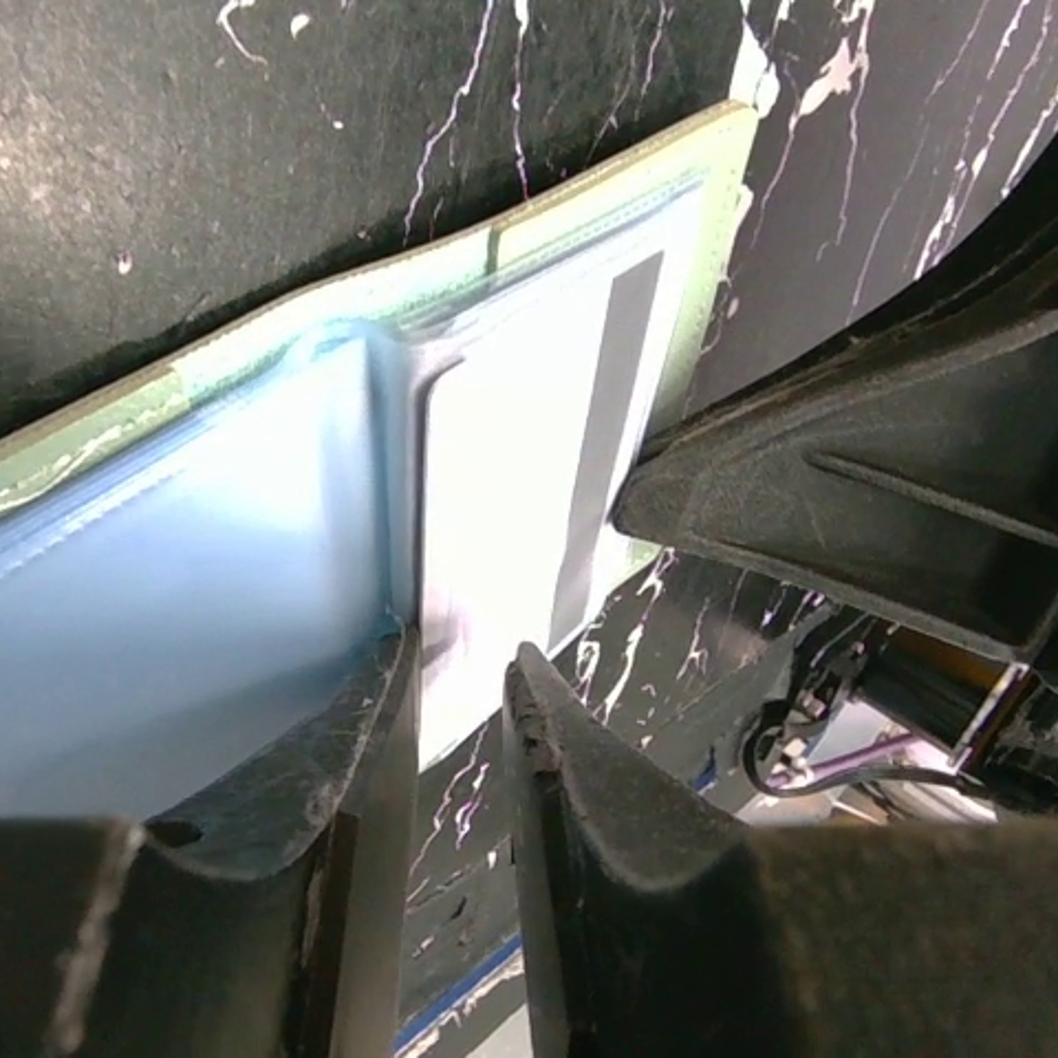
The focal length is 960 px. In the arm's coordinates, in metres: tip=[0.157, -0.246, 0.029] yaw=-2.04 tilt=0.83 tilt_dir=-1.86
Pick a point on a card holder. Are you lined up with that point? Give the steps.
Card holder: pixel (78, 666)
Where the gripper would land, going straight down: (438, 638)
Offset right in the image ≈ -0.050 m
Offset up in the image ≈ 0.030 m, after correcting for the viewing angle (in raw pixels, the point is below the landing spot)
Image right, in the arm's axes = (cos(yaw), sin(yaw)) = (cos(-2.04), sin(-2.04)) = (-0.452, -0.892)
Image up, in the arm's axes = (-sin(yaw), cos(yaw)) = (0.892, -0.452)
Move = offset right × image right + offset up × image up = -0.050 × (-0.452, -0.892) + 0.030 × (0.892, -0.452) = (0.049, 0.031) m
Target = tip + move = (0.157, -0.246) + (0.049, 0.031) = (0.206, -0.215) m
Distance to move = √(0.049² + 0.031²) = 0.058 m
Lined up (within 0.02 m)? 0.058 ≥ 0.02, so no
